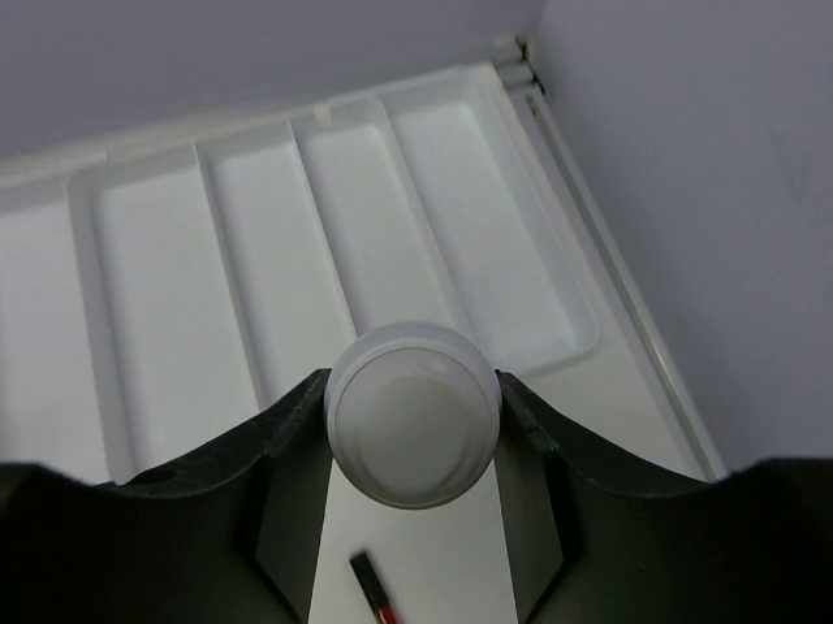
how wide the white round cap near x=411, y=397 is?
3.7 centimetres
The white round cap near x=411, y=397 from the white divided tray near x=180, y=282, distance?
35.7 centimetres
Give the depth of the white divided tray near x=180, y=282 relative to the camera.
41.0 centimetres
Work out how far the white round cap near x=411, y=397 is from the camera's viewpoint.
10.7 centimetres
